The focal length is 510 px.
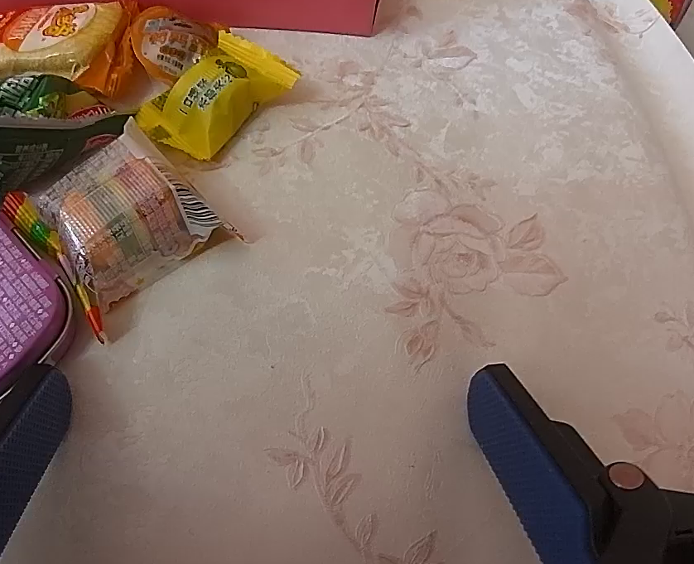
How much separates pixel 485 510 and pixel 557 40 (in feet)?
0.636

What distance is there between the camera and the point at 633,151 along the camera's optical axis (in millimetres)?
171

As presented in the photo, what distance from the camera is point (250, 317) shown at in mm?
126

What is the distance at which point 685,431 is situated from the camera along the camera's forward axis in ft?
0.406

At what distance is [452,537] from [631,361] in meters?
0.072

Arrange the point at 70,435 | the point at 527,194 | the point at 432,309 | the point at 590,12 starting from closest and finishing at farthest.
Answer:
the point at 70,435 < the point at 432,309 < the point at 527,194 < the point at 590,12

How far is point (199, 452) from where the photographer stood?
0.108 m

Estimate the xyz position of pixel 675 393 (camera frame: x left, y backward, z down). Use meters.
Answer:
(-0.101, -0.129, 0.036)

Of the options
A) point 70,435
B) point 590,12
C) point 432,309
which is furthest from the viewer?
point 590,12

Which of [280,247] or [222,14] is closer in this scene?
[280,247]

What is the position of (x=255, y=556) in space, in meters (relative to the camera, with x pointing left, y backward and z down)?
(0.018, -0.100, 0.061)

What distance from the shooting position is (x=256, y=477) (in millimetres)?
108

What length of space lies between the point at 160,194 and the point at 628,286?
13.9cm

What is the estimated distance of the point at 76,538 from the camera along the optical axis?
9.4cm

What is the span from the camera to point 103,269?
11.1 centimetres

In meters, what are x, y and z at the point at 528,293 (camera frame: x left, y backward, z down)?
(-0.052, -0.139, 0.004)

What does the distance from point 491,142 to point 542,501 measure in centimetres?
12.0

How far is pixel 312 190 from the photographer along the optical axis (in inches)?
5.75

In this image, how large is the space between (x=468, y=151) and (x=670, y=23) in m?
0.364

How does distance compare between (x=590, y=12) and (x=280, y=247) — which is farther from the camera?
(x=590, y=12)

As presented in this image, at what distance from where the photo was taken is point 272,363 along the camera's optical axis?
0.121m

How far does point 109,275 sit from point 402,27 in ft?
0.500
